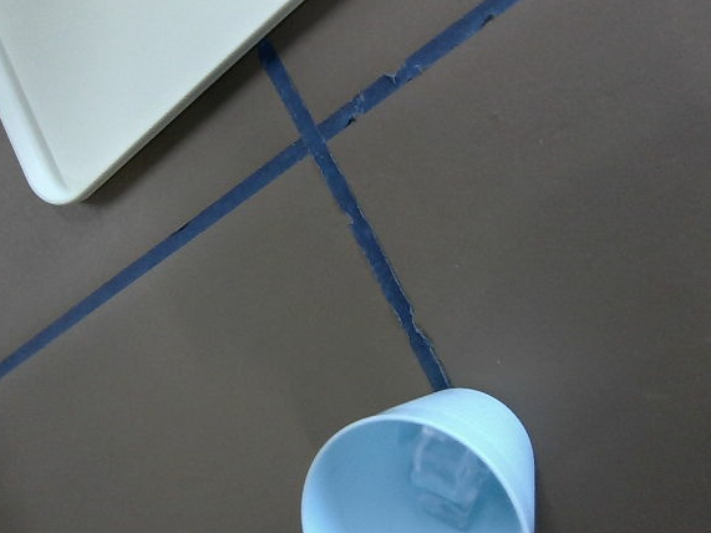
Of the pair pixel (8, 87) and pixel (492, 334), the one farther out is pixel (8, 87).
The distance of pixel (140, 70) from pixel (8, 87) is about 0.110 meters.
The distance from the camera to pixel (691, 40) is 0.219 meters.
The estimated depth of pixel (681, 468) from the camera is 0.227 meters.
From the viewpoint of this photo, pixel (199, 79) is 0.297 meters away.
